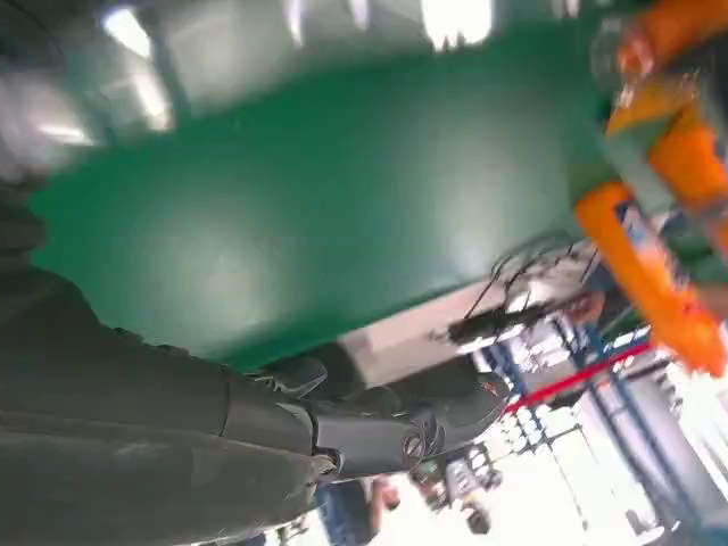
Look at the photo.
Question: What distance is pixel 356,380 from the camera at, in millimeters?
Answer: roughly 866 mm

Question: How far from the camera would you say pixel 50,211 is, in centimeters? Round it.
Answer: roughly 37 cm

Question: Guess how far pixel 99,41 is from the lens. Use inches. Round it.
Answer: roughly 11 in

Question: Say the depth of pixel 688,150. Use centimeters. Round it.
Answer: roughly 58 cm

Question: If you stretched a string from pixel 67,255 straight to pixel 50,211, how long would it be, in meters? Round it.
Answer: roughly 0.06 m

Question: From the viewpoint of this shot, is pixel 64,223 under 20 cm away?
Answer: no

